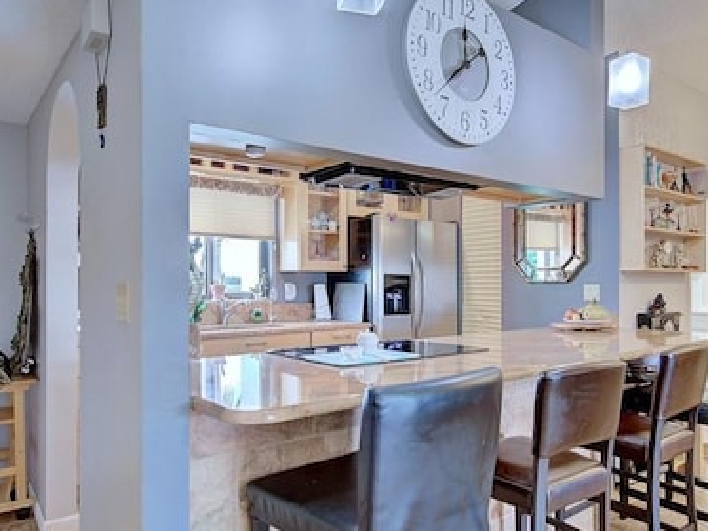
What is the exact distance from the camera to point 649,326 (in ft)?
11.7

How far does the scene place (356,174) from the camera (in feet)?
7.29

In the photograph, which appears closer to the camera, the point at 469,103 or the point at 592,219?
the point at 469,103

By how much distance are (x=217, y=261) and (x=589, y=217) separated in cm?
270

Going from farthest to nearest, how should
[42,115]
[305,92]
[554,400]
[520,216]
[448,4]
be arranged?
[520,216] → [42,115] → [448,4] → [305,92] → [554,400]

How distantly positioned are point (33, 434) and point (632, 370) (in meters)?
3.21

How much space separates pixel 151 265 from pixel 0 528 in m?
2.33

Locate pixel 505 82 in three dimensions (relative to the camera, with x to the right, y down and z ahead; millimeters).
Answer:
(690, -823, 2536)

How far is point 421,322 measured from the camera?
181 inches

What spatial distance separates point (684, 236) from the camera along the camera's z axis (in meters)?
4.08

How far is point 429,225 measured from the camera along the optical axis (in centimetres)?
472

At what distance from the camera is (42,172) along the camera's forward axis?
300 centimetres

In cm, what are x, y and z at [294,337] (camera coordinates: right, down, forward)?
(-41, 51, 394)

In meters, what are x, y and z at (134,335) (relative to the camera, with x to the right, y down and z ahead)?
(-0.61, 0.20, 1.60)

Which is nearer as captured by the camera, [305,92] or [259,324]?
[305,92]

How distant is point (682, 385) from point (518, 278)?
1931 mm

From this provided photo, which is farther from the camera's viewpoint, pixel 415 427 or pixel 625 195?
pixel 625 195

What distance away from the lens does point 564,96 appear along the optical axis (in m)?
2.92

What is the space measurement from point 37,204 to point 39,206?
84 mm

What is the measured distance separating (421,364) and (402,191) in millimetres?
898

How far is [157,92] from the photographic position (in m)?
1.58

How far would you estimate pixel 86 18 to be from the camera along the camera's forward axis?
1897 mm

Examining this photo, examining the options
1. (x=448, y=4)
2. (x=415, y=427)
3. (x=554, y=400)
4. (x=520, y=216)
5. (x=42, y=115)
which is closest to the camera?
(x=415, y=427)
